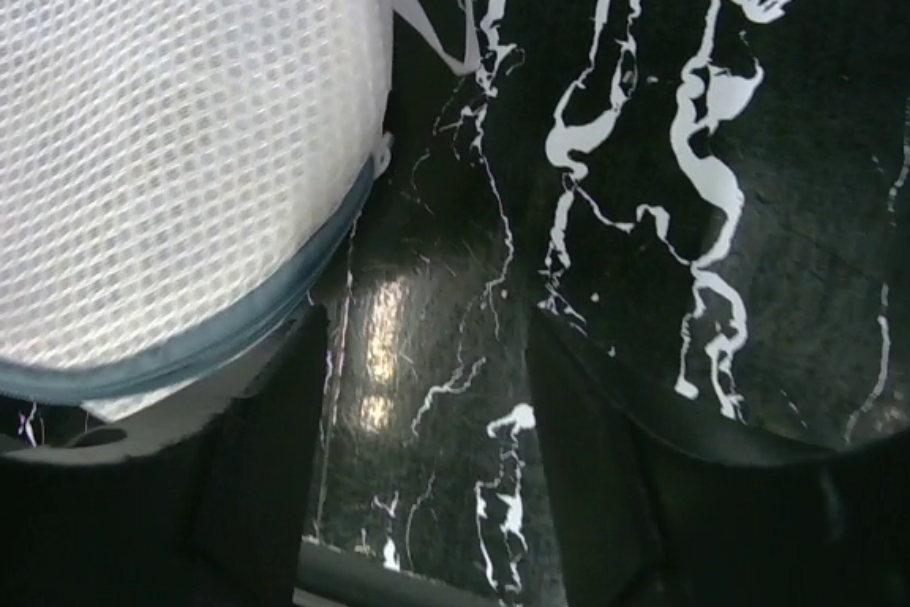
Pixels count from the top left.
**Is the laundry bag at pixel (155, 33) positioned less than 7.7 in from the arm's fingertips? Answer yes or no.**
yes

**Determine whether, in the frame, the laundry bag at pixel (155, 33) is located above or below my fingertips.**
above

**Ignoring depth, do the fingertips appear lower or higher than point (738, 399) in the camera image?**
higher

